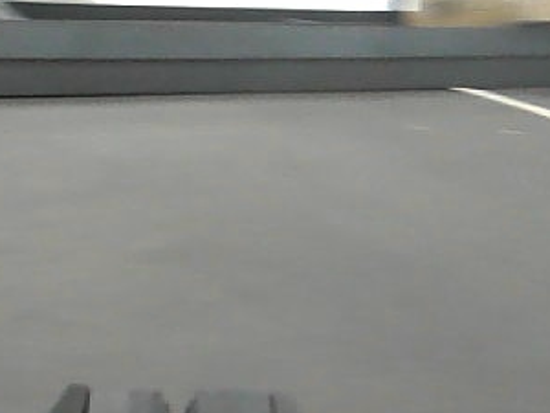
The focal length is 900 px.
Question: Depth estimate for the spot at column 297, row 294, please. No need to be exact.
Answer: about 56 centimeters

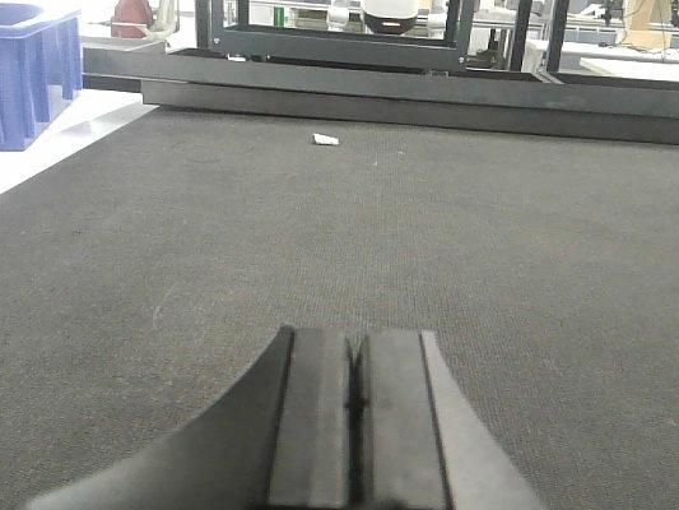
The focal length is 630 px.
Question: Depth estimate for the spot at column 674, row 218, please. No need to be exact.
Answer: about 64 centimeters

